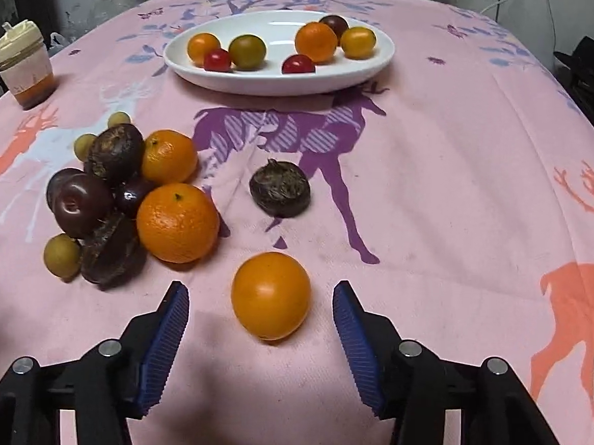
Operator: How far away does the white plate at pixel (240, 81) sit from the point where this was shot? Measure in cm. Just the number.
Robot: 23.4
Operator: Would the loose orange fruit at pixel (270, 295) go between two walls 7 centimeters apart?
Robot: yes
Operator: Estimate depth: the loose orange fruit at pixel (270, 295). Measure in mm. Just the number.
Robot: 121
